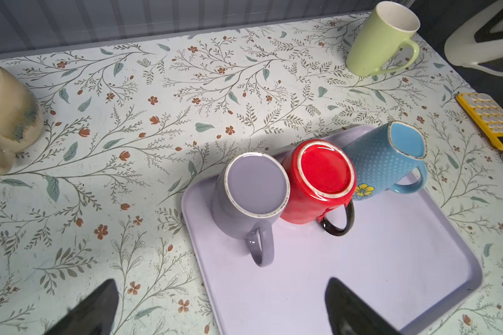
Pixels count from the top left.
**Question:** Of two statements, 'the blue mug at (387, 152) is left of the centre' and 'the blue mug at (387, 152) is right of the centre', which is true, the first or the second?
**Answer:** the second

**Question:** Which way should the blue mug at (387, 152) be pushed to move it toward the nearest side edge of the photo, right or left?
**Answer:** right

